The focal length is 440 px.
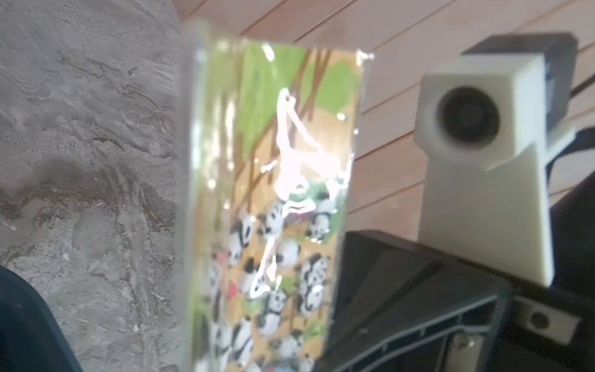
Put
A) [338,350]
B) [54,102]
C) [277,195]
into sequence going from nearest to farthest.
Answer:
[277,195], [338,350], [54,102]

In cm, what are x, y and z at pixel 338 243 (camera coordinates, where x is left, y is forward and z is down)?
(-1.0, 12.7, 1.6)

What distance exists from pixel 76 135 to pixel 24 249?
12.3 centimetres

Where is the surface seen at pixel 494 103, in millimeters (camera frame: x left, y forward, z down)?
(-59, 160, -23)

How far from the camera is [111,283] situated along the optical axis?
33.9 centimetres

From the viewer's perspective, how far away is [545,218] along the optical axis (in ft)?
0.570

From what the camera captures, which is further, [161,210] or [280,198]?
[161,210]

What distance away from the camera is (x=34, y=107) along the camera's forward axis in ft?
1.102

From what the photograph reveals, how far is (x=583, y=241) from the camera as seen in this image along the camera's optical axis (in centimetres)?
22.1

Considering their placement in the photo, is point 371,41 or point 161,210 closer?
point 161,210

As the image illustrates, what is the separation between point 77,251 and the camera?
0.320m

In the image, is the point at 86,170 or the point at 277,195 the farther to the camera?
the point at 86,170

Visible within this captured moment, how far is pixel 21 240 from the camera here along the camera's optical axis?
279 millimetres

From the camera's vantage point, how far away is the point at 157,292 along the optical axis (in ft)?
1.263

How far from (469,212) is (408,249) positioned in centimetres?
2.5

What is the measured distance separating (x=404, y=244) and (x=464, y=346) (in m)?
0.044

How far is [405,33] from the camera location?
63.8 cm

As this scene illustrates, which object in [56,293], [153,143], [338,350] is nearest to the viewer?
[338,350]

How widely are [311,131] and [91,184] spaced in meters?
0.311

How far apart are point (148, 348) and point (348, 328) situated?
25.9 centimetres

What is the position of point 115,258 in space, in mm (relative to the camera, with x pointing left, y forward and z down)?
(159, 353, 59)

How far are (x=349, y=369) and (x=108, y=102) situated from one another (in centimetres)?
37.6

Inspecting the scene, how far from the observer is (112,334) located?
1.052 feet
